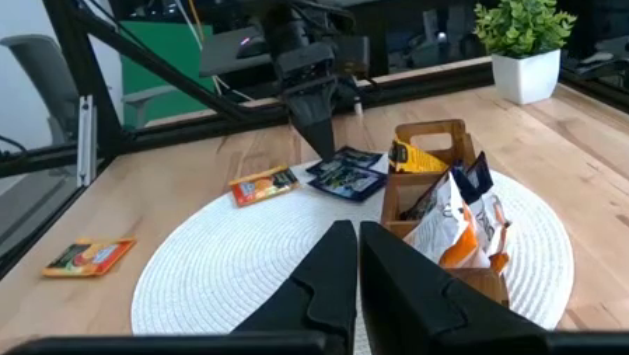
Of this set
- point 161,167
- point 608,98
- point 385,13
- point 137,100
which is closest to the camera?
point 608,98

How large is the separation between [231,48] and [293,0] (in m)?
0.678

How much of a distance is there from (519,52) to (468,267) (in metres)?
0.444

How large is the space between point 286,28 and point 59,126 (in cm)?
185.9

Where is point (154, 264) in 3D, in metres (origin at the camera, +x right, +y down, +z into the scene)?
(-0.152, 0.083, 0.438)

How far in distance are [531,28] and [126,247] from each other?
564 millimetres

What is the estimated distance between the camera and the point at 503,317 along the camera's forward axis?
63 millimetres

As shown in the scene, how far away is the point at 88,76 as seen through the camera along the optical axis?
706 mm

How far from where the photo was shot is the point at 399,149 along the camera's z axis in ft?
1.432

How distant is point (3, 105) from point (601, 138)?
10.545ft

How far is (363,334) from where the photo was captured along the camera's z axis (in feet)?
1.019

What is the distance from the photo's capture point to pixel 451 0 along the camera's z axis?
1.012 meters

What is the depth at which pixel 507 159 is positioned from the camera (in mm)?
501

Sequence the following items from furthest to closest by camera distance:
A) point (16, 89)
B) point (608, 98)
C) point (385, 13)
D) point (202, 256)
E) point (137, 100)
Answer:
1. point (16, 89)
2. point (137, 100)
3. point (385, 13)
4. point (608, 98)
5. point (202, 256)

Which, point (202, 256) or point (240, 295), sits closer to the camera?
point (240, 295)

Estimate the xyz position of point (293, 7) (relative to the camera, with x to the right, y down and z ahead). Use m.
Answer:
(-0.023, -0.186, 0.492)

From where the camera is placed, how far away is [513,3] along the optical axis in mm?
588

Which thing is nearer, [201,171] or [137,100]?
[201,171]

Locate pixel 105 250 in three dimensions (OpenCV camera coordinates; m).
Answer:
(-0.218, 0.076, 0.479)

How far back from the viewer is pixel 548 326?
0.935ft

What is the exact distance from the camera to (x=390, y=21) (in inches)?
40.15

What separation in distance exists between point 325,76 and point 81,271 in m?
0.310
